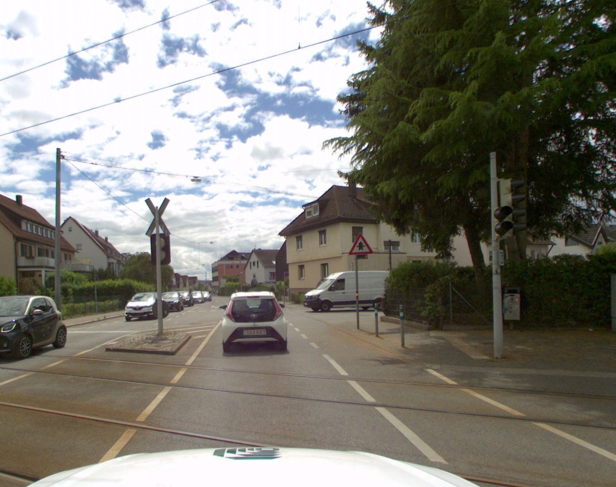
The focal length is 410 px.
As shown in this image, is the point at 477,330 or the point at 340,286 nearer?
the point at 477,330

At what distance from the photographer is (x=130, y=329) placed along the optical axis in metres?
15.7

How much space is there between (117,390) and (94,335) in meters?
9.17

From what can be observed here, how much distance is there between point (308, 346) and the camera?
1048 centimetres

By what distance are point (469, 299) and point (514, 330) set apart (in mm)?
1307

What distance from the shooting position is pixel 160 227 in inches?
494

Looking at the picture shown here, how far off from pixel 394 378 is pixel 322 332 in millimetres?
7116

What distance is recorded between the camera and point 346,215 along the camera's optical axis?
114ft

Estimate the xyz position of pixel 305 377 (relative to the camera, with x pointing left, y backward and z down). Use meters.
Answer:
(0.07, -7.00, 2.33)

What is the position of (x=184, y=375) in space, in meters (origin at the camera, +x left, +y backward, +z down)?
(2.30, -7.03, 2.40)

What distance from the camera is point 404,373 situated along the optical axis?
737 cm

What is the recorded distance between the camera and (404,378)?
6.99 metres

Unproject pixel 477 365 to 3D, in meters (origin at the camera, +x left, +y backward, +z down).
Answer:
(-3.11, -8.03, 2.28)

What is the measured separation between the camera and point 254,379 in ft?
22.1

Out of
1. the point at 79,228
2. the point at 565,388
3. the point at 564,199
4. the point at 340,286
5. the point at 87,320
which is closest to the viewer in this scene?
the point at 565,388

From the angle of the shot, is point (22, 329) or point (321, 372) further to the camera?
point (22, 329)

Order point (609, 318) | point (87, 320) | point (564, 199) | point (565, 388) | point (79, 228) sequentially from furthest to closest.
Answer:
point (79, 228)
point (87, 320)
point (564, 199)
point (609, 318)
point (565, 388)

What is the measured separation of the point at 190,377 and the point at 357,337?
6.58 m

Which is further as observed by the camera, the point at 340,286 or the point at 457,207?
the point at 340,286

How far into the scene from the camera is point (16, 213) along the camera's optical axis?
38.4 metres

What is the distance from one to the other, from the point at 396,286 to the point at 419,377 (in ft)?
26.7

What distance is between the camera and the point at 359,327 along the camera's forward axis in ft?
47.9

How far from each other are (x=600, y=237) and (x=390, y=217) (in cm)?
4955
